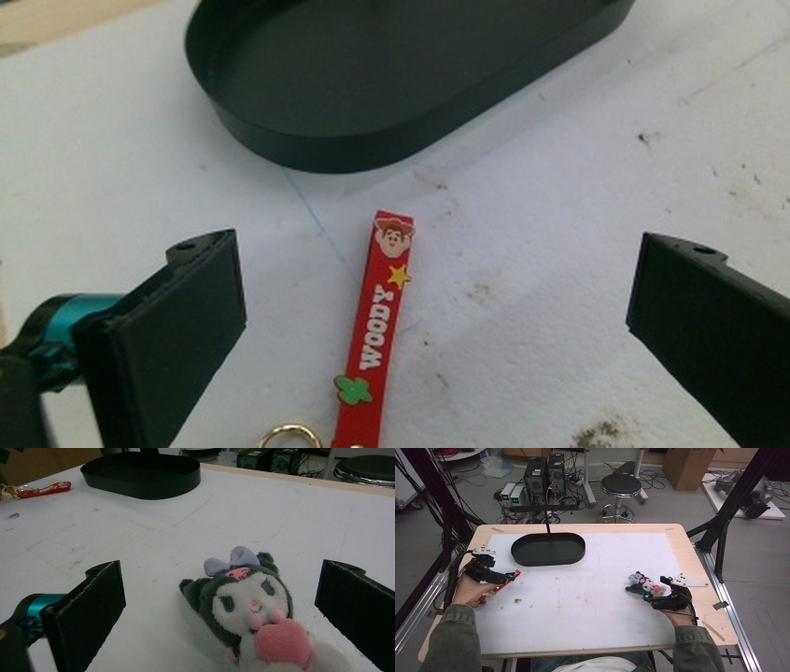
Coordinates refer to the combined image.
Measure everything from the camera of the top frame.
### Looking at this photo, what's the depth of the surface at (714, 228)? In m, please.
0.195 m from the camera.

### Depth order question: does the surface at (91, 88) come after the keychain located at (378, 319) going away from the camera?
yep

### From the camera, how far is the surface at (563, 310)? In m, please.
0.176 m, roughly.

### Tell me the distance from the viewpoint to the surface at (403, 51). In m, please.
0.242 m or so.

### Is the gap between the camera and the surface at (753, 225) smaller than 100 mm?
nope

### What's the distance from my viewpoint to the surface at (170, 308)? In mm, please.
Depth: 64 mm.

